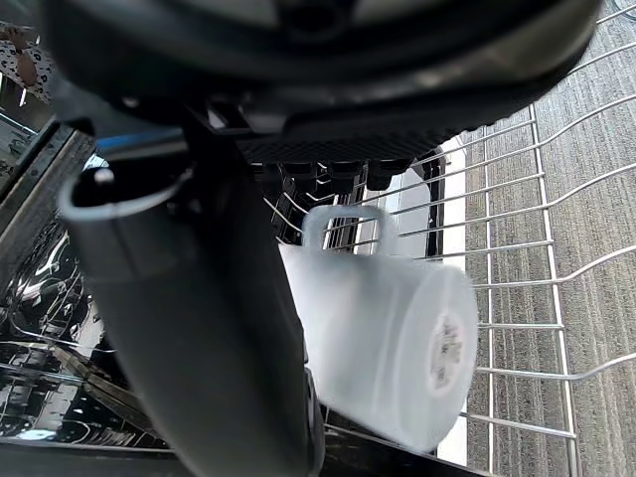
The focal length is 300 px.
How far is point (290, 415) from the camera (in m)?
0.074
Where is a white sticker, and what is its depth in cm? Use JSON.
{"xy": [447, 340], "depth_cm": 12.1}
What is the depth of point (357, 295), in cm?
12.1
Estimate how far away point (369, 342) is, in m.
0.112
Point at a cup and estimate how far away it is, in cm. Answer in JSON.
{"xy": [390, 322], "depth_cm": 11.2}
